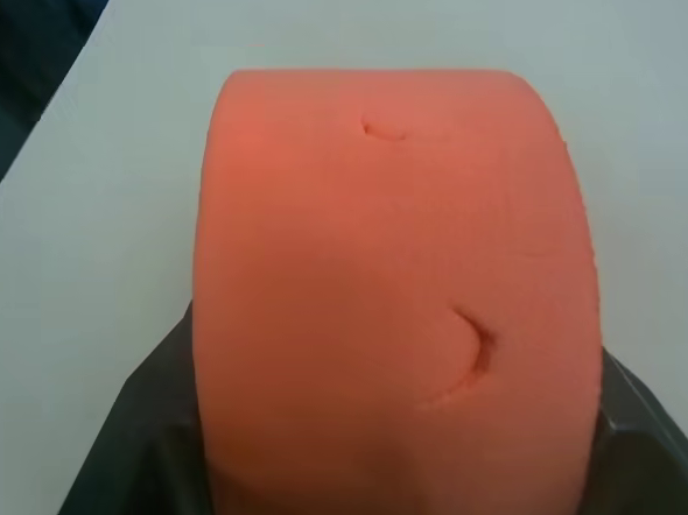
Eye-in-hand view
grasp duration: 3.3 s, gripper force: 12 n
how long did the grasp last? 3.3 s
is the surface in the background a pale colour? yes, it's pale
is the spot at [276, 80] closer than 2.2 inches to the camera
Reply YES or NO. NO
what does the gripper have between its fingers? an orange-red object with dents in it
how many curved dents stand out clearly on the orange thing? there are two clear curved dents on it.
Along the viewing direction, how far away is the spot at [622, 380]? (in inches) 2.6 inches
Where along the depth axis is the block at pixel [399, 297], counting from the camera? (in inches) 2.2 inches
